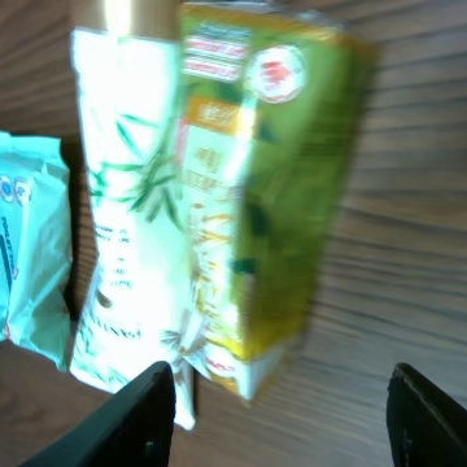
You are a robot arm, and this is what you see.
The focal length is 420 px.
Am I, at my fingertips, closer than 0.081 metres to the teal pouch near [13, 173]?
No
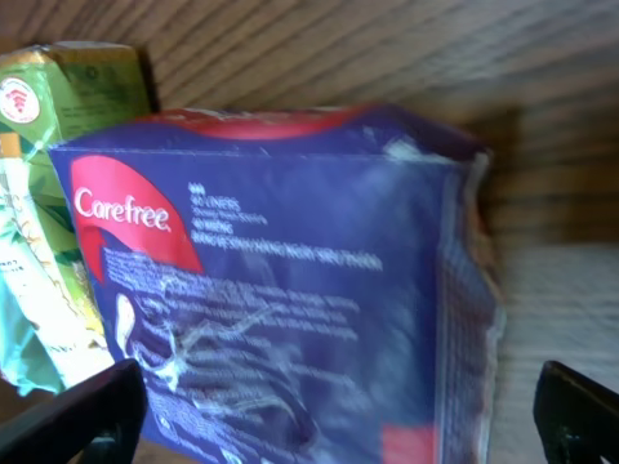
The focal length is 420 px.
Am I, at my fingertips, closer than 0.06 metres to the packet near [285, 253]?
Yes
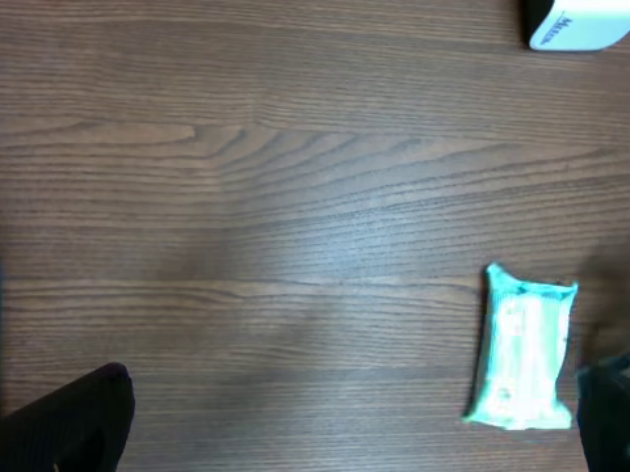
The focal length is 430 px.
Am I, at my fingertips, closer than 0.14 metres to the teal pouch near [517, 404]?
No
